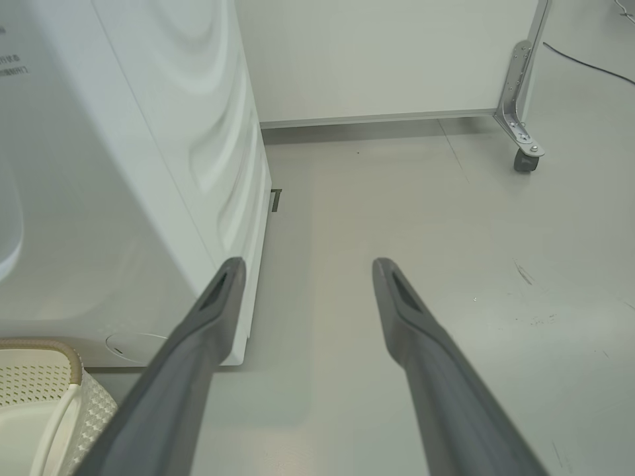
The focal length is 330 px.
the surface at (374, 241) depth from viewpoint:
66cm
measured depth of the surface at (43, 399):
43cm
depth of the surface at (399, 182):
79cm
farther one between the surface at (441, 412) and the washing machine at (137, 164):
the washing machine at (137, 164)
the surface at (66, 438) camera distance:
28cm
